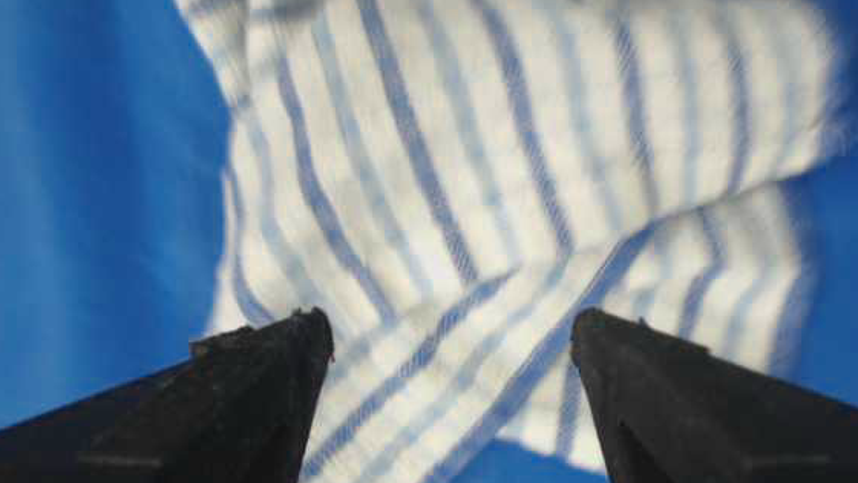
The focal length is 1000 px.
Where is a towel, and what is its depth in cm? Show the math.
Pixel: (514, 121)
Opposite edges: (225, 252), (823, 160)
Size in the image = √((823 - 225)² + (252 - 160)²) = 605 px
True size ≈ 16.7 cm
Depth = focal length · true size / size in the image = 1000 · 16.7 / 605 = 27.6 cm
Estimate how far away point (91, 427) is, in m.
0.087
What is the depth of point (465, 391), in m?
0.286
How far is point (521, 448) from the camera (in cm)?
28.9
